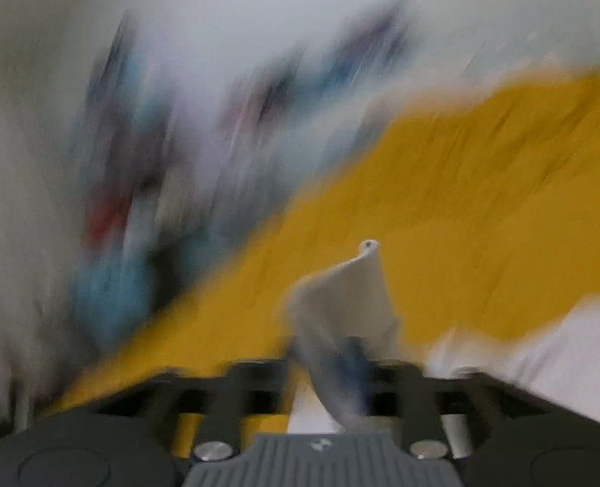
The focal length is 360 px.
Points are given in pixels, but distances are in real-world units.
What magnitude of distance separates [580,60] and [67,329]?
319.3cm

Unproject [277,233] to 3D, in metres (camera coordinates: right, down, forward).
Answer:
(-0.071, -0.032, 1.182)

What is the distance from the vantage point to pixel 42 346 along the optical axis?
6.477 feet

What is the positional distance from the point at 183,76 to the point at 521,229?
90.13 inches

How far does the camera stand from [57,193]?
2482 mm

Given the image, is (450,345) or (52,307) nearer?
(450,345)

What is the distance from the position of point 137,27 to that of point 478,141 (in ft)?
8.268

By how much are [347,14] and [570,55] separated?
3.824ft

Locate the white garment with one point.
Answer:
[351, 291]

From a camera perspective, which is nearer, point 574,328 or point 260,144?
point 574,328

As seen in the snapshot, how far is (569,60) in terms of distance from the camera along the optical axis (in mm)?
1198

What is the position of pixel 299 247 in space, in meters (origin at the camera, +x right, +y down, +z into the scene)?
(-0.003, 0.011, 1.062)

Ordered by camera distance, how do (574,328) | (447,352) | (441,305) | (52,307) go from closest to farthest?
(574,328), (447,352), (441,305), (52,307)

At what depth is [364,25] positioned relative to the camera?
167.4 cm

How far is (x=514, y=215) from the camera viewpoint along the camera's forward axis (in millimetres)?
593

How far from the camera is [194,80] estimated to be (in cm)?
226.1

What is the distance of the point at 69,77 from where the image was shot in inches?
106.08

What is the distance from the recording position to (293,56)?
1937 millimetres
